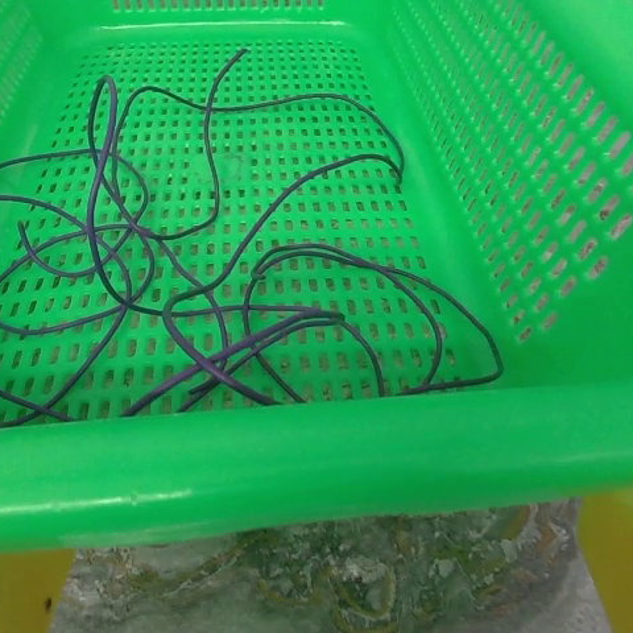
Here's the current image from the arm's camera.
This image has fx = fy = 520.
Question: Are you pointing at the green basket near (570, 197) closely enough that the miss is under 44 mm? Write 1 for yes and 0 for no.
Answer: 0

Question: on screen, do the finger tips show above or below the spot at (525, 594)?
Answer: above

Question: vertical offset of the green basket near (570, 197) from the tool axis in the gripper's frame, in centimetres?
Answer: up by 4.0 cm

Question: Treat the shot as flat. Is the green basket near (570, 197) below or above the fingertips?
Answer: above

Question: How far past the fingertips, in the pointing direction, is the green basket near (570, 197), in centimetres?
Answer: roughly 8.0 cm

